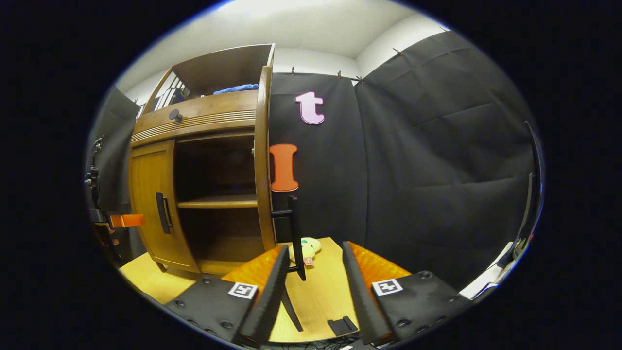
**how far is the black cloth wall at pixel (437, 160) from the light wooden tabletop at pixel (320, 291) in real life
Options: 82.8 cm | 52.8 cm**
82.8 cm

**Where along the depth axis is pixel (326, 88), counting from the camera?
Options: 109.2 cm | 197.1 cm**
109.2 cm

**What depth would a depth sensor at the camera report for the light wooden tabletop at pixel (320, 291)?
Options: 30.7 cm | 43.6 cm | 62.0 cm**
43.6 cm

**I'm checking: the black cloth wall at pixel (437, 160) further than 100 cm from the camera?
Options: No | Yes**
No

**Could you estimate how far the folded blue cloth at pixel (236, 89) is from the camera?
Options: 19.4 cm | 89.9 cm | 9.0 cm | 41.8 cm**
41.8 cm

**depth of pixel (349, 100)
Options: 110.7 cm | 236.9 cm**
110.7 cm

**From where this photo was taken, how far away is pixel (397, 98)?
Options: 169.9 cm | 77.5 cm | 372.6 cm | 816.8 cm**
77.5 cm

**From the camera's point of view, is pixel (295, 127) or pixel (344, 286) farther away?
Options: pixel (344, 286) | pixel (295, 127)**
pixel (295, 127)

